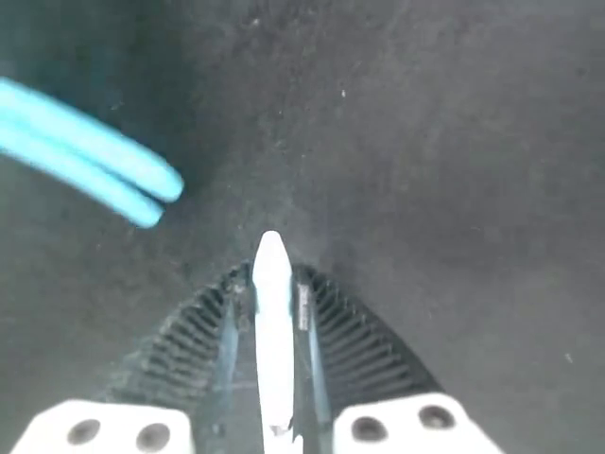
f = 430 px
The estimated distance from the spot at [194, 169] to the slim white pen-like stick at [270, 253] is 0.041 metres.
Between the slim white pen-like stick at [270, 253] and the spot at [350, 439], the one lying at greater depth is the slim white pen-like stick at [270, 253].
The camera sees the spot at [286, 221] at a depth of 0.147 metres.
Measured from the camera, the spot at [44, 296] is 0.165 metres away.
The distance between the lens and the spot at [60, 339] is 0.175 metres.
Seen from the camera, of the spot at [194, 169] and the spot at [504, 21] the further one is the spot at [194, 169].
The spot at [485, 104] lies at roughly 0.127 metres from the camera.
